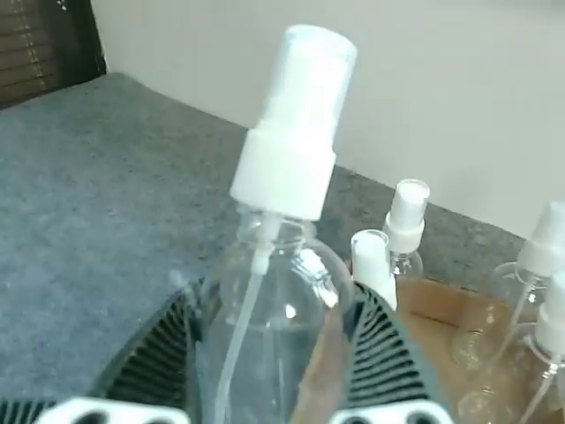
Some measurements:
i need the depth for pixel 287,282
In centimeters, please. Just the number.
10.0
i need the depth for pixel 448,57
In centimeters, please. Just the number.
35.8
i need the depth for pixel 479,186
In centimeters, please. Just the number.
40.1
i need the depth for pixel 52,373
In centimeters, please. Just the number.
28.3
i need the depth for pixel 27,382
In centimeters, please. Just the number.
27.7
